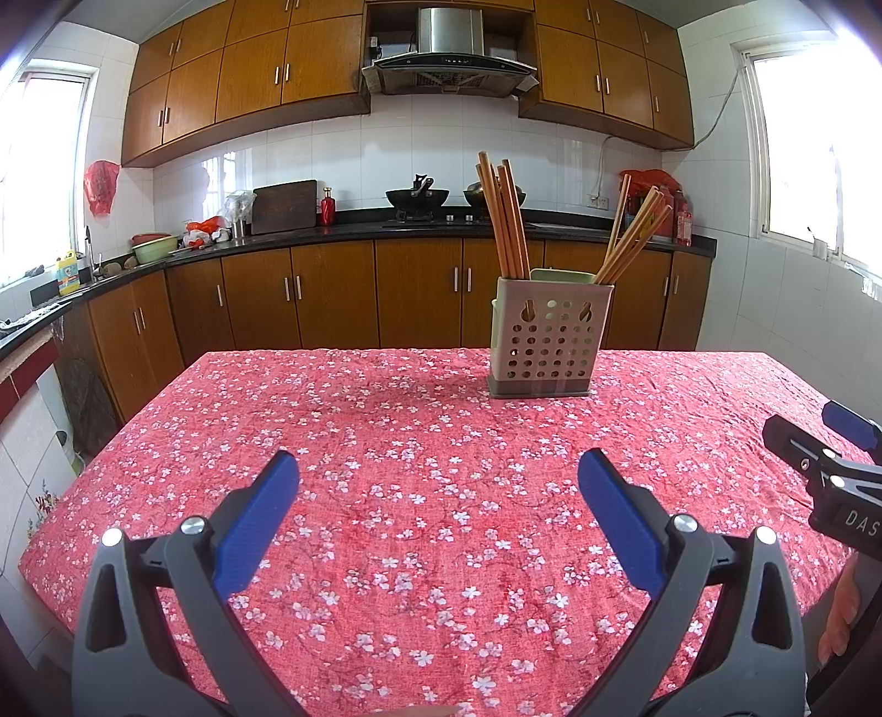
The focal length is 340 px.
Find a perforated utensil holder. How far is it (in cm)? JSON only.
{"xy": [549, 320], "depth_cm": 35.6}
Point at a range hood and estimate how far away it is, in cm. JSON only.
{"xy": [451, 70], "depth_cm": 120.7}
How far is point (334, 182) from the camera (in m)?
1.730
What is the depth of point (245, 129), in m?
1.419
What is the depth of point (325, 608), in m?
0.161
